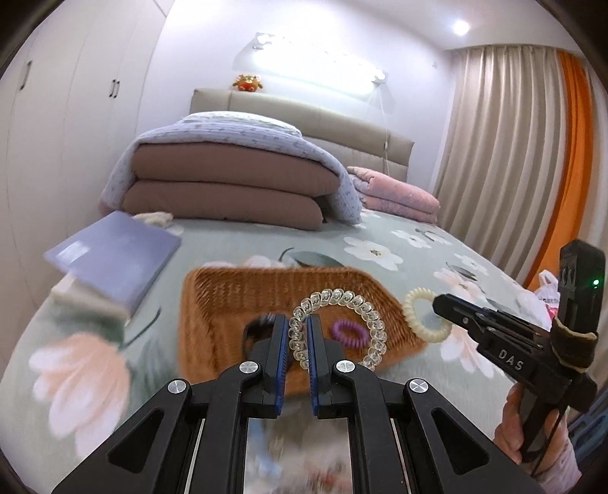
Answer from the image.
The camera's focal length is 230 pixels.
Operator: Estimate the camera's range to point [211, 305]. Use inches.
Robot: Close to 11.8 inches.
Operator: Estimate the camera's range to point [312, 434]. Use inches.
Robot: Close to 7.4 inches.
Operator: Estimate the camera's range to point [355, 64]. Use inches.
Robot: Close to 55.7 inches.
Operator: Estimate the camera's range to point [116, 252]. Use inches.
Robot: Close to 12.2 inches.
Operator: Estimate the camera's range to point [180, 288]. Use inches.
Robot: Close to 13.6 inches.
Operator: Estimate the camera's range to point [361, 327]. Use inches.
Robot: Close to 12.4 inches.
